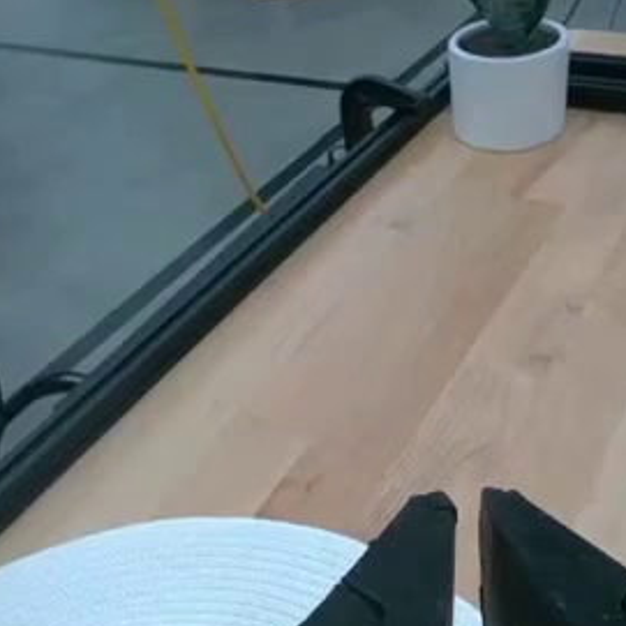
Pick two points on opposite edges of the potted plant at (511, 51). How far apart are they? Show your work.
Physical size: about 9.1 cm
Endpoints: (448, 53), (569, 51)
Apparent size = sqrt((569 - 448)^2 + (53 - 51)^2) = 121 px
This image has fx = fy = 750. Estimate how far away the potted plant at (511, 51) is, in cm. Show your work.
Distance = focal length * physical size / apparent size = 750 * 9.1 / 121 = 56.4 cm
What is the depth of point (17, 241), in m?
2.369
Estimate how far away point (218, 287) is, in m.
0.482
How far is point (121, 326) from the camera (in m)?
1.972
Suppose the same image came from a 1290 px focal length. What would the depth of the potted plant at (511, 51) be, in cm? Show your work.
Distance = focal length * physical size / apparent size = 1290 * 9.1 / 121 = 97.0 cm
